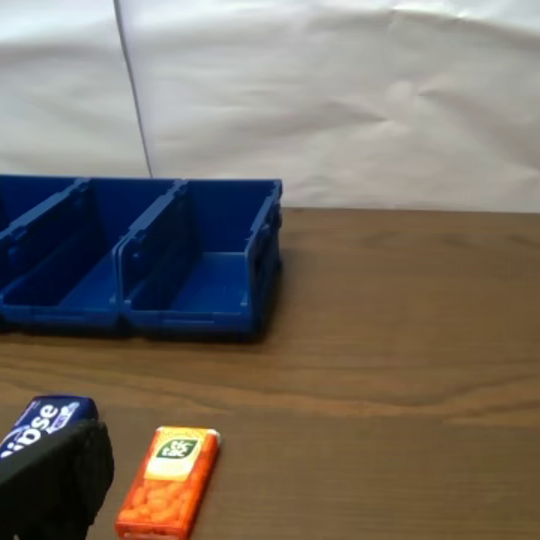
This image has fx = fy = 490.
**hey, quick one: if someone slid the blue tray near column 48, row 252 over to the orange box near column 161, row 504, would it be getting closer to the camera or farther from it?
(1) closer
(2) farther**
(1) closer

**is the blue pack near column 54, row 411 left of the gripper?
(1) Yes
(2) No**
(1) Yes

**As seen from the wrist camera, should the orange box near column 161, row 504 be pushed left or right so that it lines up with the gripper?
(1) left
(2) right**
(2) right

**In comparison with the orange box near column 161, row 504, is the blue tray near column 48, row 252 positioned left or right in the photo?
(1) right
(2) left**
(2) left

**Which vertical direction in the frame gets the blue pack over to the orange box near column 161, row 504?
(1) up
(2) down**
(2) down

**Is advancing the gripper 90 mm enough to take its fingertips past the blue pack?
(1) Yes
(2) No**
(2) No

